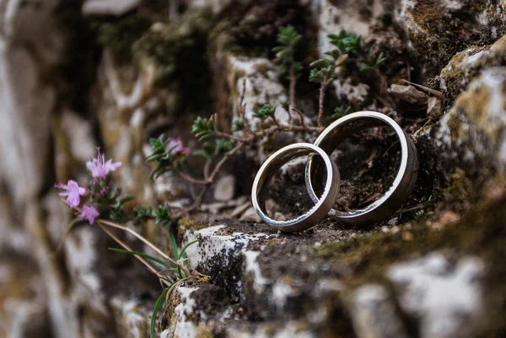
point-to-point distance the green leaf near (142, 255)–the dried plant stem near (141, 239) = 0.6 cm
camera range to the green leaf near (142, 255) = 14.9 cm
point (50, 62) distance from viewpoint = 22.3 cm
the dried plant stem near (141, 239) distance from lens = 15.5 cm
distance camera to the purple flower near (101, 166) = 16.3 cm
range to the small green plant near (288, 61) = 17.1 cm
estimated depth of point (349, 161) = 15.7 cm
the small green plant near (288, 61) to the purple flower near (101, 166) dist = 5.4 cm
